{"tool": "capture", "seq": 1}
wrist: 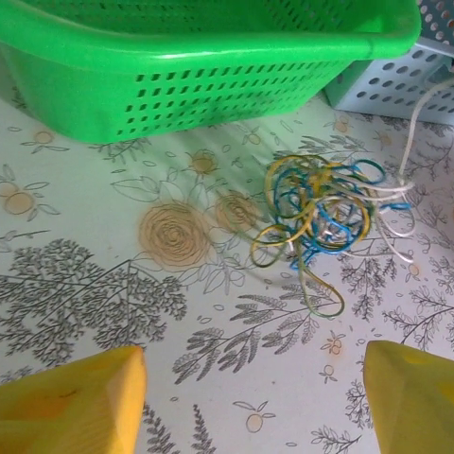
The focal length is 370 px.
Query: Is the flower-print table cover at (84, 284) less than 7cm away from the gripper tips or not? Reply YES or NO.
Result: NO
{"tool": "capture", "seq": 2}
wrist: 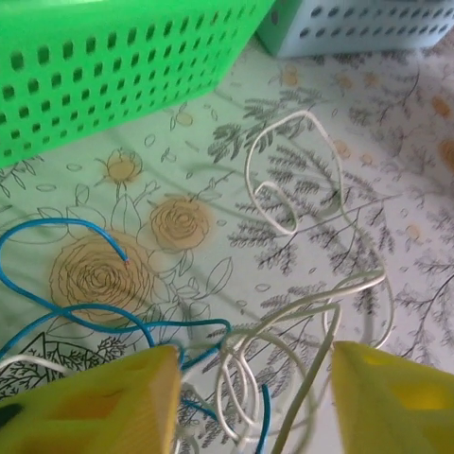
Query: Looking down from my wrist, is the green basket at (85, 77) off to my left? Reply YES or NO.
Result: YES
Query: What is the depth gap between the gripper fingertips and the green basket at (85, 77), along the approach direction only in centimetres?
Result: 6.6cm
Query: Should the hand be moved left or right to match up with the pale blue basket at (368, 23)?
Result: right
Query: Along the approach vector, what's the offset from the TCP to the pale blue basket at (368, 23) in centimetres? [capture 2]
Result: 22.6cm
